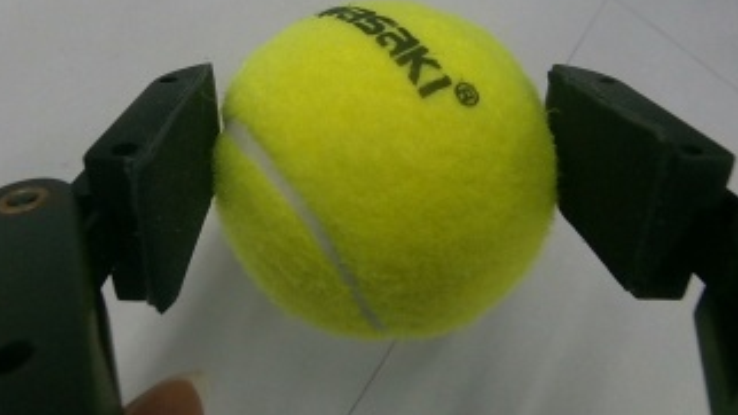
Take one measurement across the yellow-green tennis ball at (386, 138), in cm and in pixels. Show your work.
True size: about 5.3 cm
Edges: (386, 3), (386, 335)
Apparent size = 335 - 3 = 332 px
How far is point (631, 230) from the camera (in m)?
0.081
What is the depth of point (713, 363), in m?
0.068
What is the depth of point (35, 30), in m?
0.141
